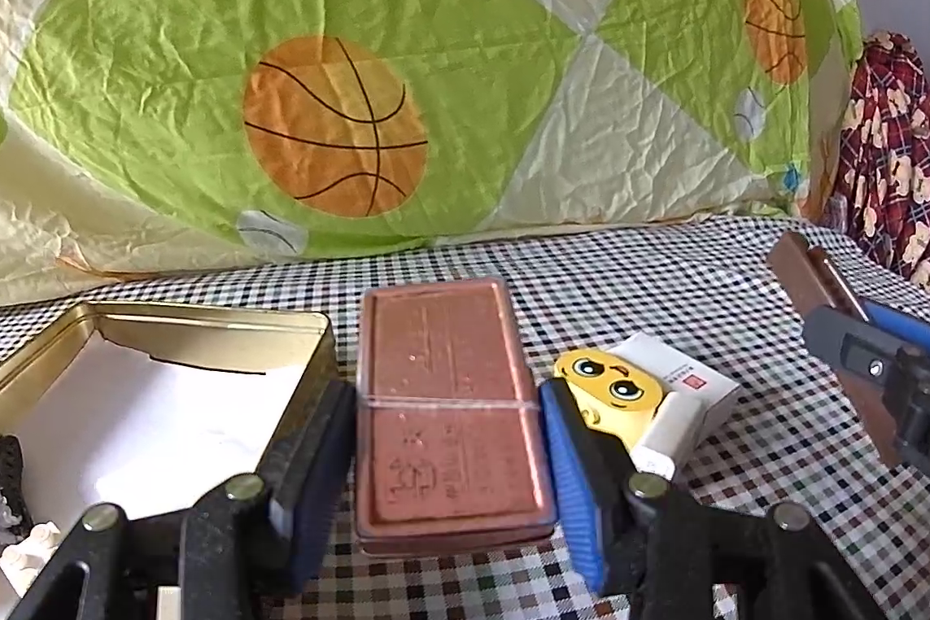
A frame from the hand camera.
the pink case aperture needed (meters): 0.041
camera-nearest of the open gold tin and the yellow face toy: yellow face toy
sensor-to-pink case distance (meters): 0.110
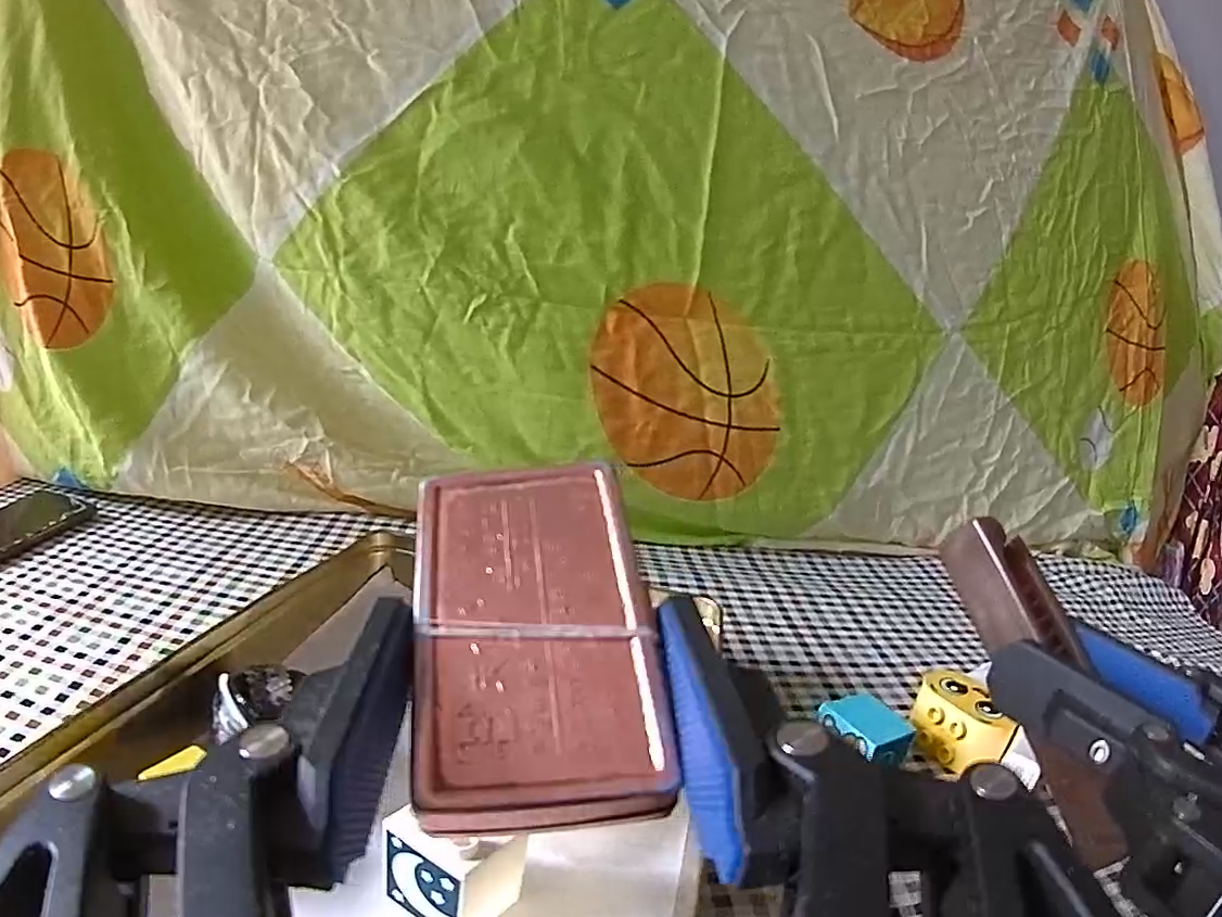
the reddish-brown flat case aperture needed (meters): 0.041
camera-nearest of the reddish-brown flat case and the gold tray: reddish-brown flat case
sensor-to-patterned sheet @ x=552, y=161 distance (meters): 0.430
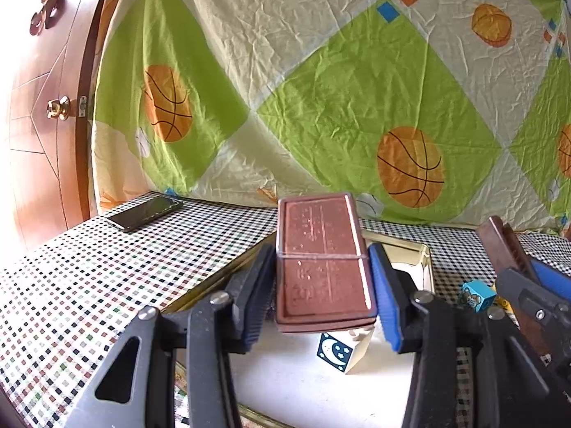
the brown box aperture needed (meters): 0.042
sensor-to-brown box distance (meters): 0.112
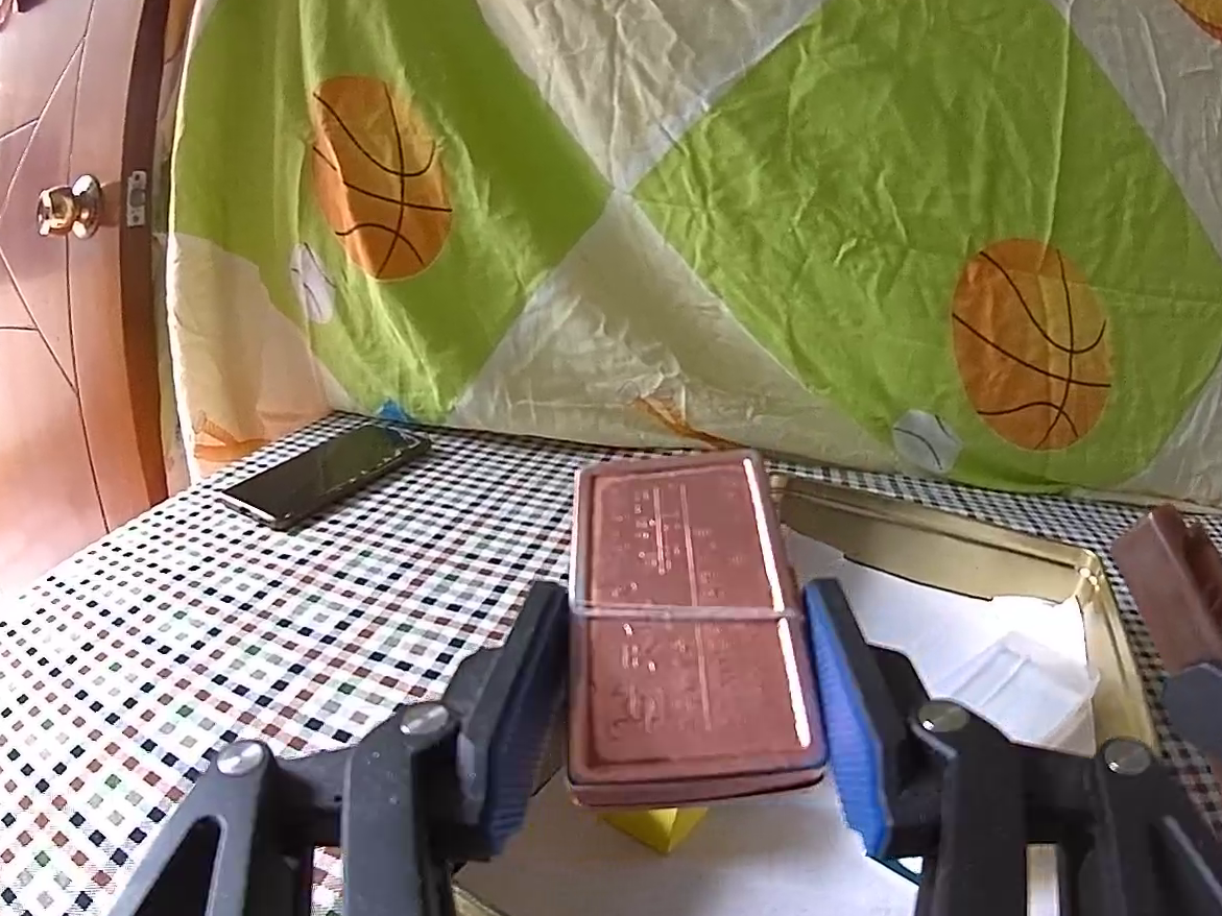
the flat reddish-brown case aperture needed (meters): 0.042
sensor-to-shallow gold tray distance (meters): 0.240
